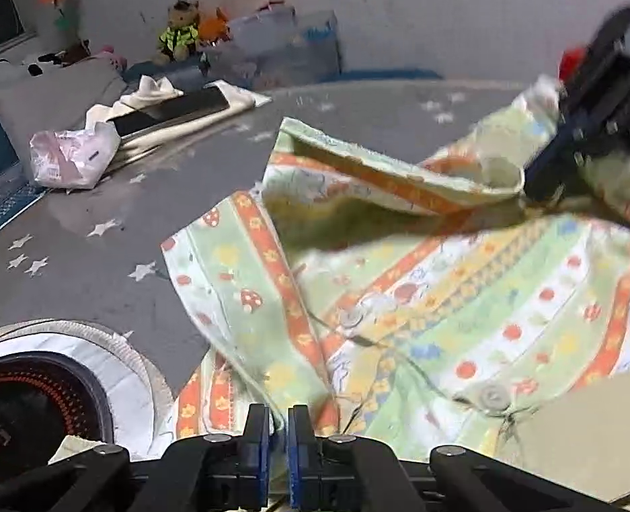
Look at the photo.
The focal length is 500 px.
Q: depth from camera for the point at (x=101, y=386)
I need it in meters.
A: approx. 0.280 meters
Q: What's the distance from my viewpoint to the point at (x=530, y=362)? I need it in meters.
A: approx. 0.210 meters
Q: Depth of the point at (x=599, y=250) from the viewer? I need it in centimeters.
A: approx. 25.2 centimeters
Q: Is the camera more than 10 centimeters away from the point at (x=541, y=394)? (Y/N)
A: Y
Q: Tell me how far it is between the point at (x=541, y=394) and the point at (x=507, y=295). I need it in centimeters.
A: approx. 6.7 centimeters
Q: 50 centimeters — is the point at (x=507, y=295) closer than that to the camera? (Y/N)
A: Y
